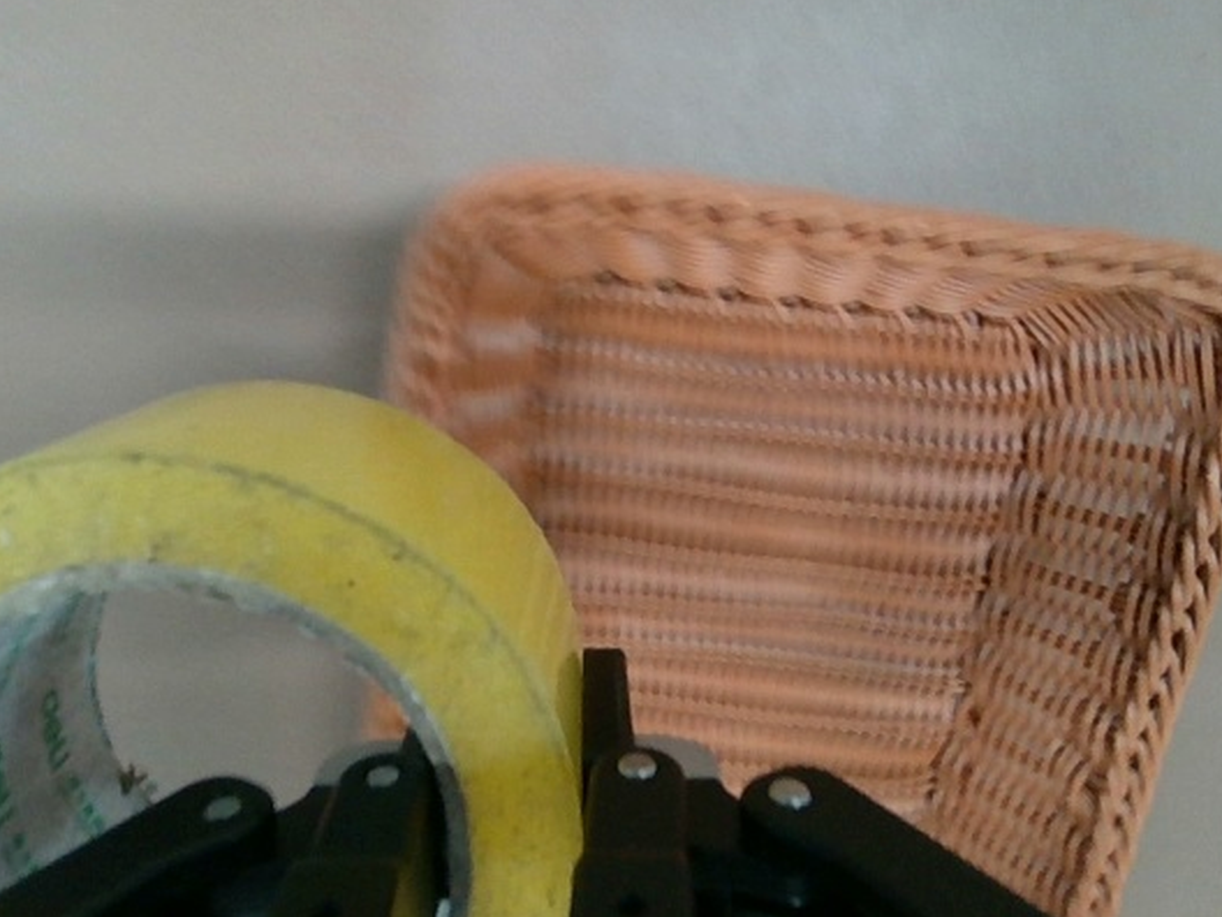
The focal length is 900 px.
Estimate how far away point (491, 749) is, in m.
0.11
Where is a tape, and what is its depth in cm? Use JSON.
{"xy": [308, 503], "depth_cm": 10.5}
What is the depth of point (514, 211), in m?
0.24
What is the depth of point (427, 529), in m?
0.11
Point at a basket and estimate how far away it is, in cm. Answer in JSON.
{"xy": [894, 485], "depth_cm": 31.1}
